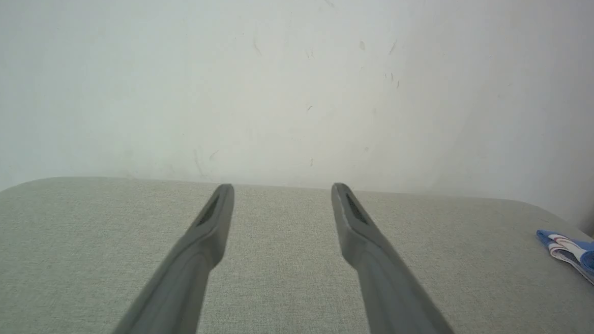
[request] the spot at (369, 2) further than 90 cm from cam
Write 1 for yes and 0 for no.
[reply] 0
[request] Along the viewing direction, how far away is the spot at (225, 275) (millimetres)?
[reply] Approx. 269 mm
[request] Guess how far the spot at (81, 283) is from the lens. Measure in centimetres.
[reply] Approx. 24.1 cm
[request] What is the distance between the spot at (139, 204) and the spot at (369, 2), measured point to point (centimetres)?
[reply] Approx. 51.8 cm
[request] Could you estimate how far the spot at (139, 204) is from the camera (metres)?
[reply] Approx. 0.368 m
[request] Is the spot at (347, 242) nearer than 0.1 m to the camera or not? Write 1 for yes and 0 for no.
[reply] 1
